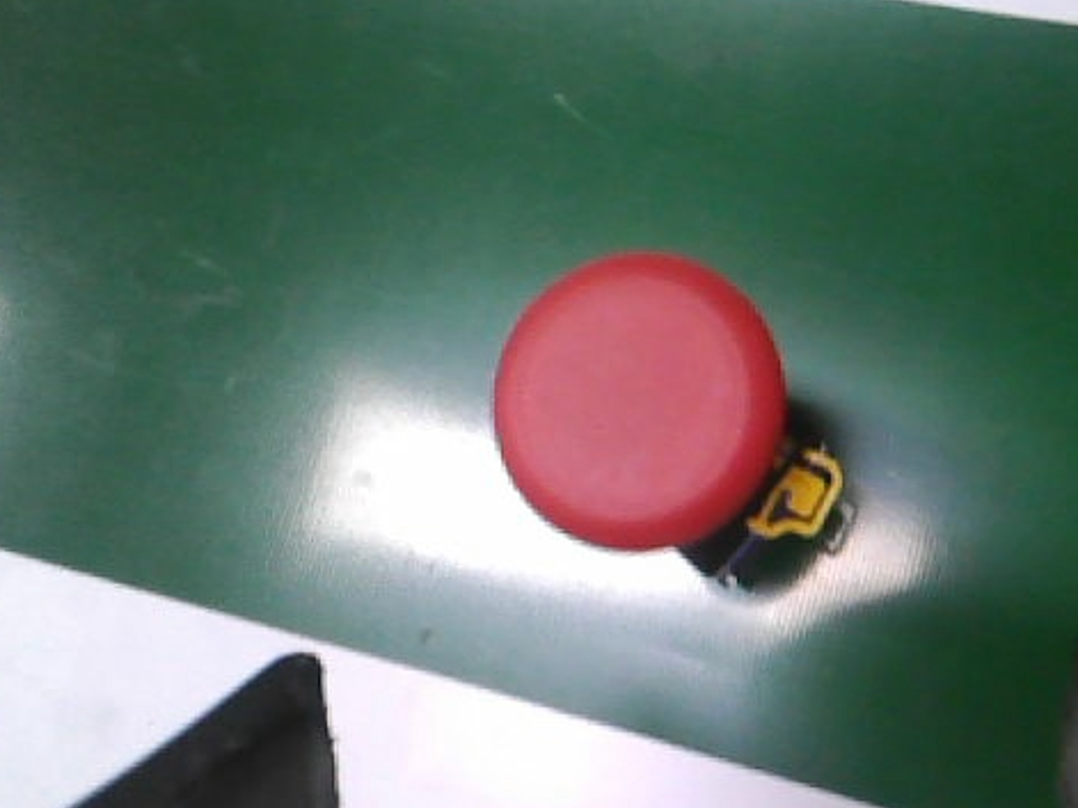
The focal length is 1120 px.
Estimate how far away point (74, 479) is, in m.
0.236
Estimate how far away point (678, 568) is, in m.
0.213
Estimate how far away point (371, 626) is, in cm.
22.1
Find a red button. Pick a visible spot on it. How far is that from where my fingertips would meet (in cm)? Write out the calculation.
Where the fingertips would meet: at (721, 733), depth ≈ 11.7 cm
Red button: at (641, 392), depth ≈ 14.0 cm
Ahead = object depth - fingertip depth = 14.0 - 11.7 = 2.3 cm
Right of the fingertips ≈ -0.9 cm
Down from the fingertips ≈ -3.6 cm
Straight-line distance = √(ahead² + right² + down²) = √(2.3² + (-0.9)² + (-3.6)²) = 4.4 cm
